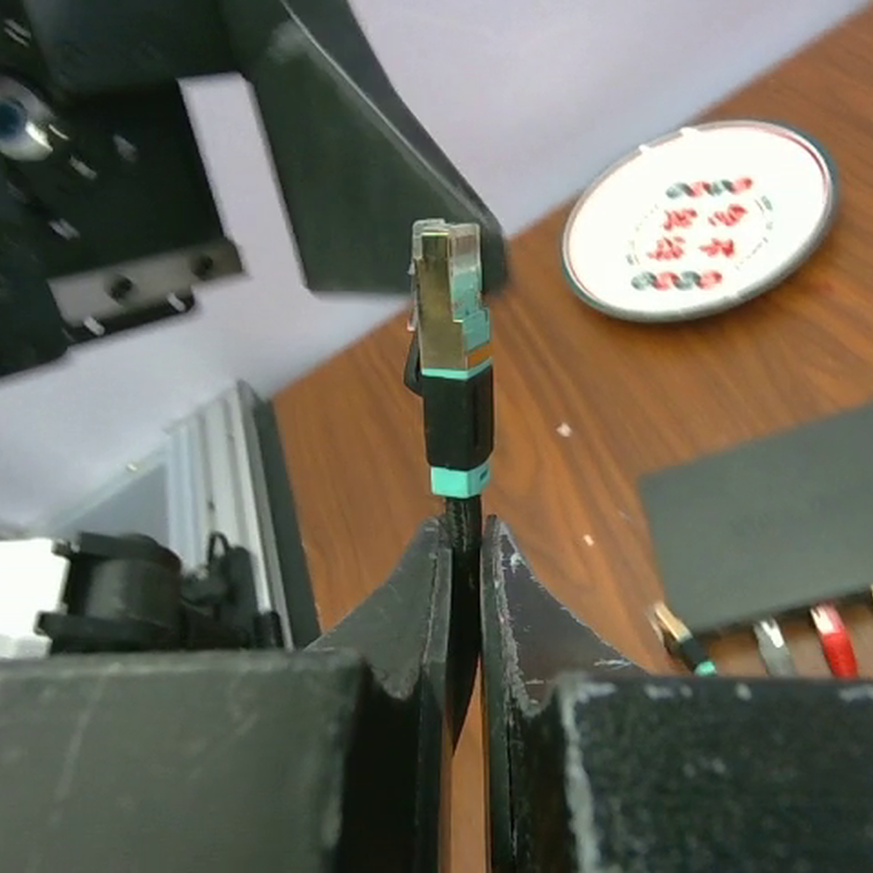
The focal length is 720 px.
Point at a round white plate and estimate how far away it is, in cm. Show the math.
Location: (697, 222)
Edges: (568, 277), (830, 165)
Size in the image = √((830 − 568)² + (277 − 165)²) = 285 px
Physical size ≈ 19.6 cm
Depth = focal length × physical size ÷ size in the image = 720 × 19.6 ÷ 285 = 49.5 cm
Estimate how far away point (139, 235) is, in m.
0.163
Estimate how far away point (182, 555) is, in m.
0.603
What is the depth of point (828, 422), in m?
0.387
